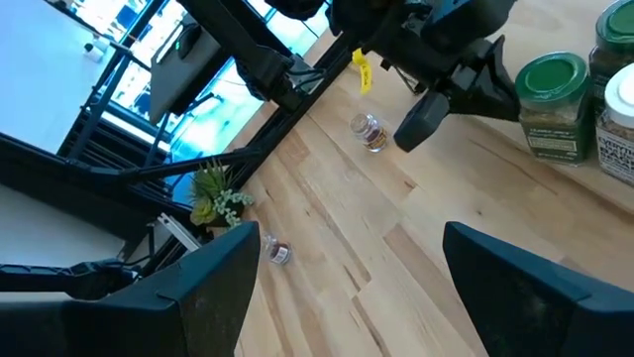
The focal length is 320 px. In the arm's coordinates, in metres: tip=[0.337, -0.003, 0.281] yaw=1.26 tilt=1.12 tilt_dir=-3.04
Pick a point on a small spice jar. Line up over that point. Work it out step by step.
Small spice jar: at (615, 123)
Going straight down, the gripper lands at: (532, 341)
Offset right in the picture ≈ 0.110 m
Offset up in the picture ≈ 0.105 m
Picture right, in the arm's axes = (cos(yaw), sin(yaw)) = (cos(1.26), sin(1.26)) = (0.306, 0.952)
Picture up, in the arm's axes = (-sin(yaw), cos(yaw)) = (-0.952, 0.306)
Move = offset right × picture right + offset up × picture up = 0.110 × (0.306, 0.952) + 0.105 × (-0.952, 0.306) = (-0.066, 0.137) m
New position = tip + move = (0.337, -0.003) + (-0.066, 0.137) = (0.271, 0.134) m
Length of the move = √((-0.066)² + 0.137²) = 0.152 m
Lined up already (within 0.02 m)? 0.152 ≥ 0.02, so no
